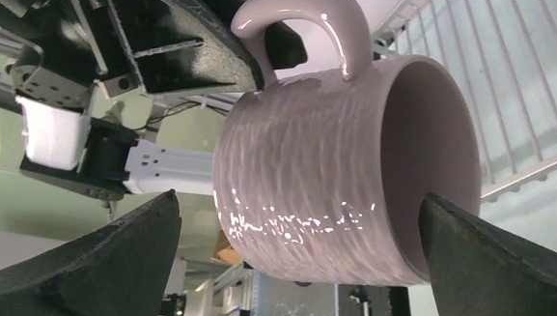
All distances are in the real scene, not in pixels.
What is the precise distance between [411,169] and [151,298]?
0.13m

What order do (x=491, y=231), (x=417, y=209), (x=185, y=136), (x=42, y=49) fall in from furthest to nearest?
(x=185, y=136) → (x=42, y=49) → (x=417, y=209) → (x=491, y=231)

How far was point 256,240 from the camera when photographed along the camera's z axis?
0.17 meters

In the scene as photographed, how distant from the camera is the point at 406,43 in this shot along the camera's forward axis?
613 mm

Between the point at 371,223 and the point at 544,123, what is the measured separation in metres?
0.32

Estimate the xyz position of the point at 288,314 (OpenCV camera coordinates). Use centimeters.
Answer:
(1.9, 28.4, 76.2)

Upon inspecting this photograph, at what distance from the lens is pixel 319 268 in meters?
0.16

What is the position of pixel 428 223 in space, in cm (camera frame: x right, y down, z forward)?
(4.9, 2.1, 13.3)

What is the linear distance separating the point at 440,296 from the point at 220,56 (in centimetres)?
12.8

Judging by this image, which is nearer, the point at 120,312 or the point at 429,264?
the point at 120,312

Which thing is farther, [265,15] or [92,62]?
[92,62]

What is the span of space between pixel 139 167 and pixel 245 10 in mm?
311

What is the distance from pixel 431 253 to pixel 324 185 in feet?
0.14

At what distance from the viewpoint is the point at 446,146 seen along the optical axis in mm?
189

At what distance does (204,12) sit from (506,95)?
1.175ft

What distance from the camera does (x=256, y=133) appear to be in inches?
6.64

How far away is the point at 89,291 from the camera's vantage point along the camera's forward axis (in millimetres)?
85

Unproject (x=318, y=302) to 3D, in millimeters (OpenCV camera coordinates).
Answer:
(64, 233, 672)

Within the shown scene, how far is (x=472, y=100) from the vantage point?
0.46 meters

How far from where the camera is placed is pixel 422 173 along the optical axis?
0.20 meters

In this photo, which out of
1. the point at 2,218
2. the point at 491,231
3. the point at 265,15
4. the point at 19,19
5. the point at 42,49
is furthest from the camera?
the point at 2,218

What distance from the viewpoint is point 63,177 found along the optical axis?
413 millimetres
